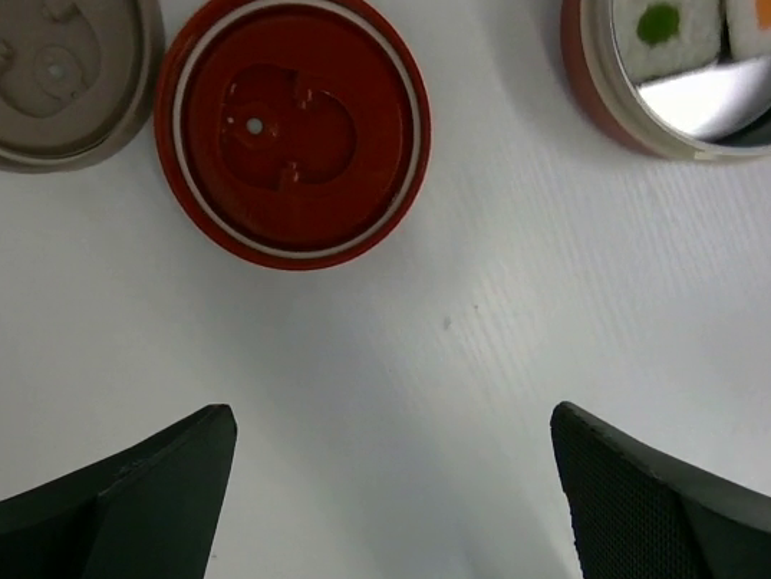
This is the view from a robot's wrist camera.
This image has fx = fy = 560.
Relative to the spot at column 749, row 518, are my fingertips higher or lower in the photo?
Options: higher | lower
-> higher
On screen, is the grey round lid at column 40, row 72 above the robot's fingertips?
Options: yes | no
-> yes
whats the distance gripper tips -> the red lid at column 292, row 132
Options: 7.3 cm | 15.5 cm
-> 15.5 cm
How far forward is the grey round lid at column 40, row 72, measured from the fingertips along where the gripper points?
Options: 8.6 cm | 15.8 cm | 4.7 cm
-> 15.8 cm
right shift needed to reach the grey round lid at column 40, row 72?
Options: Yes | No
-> No
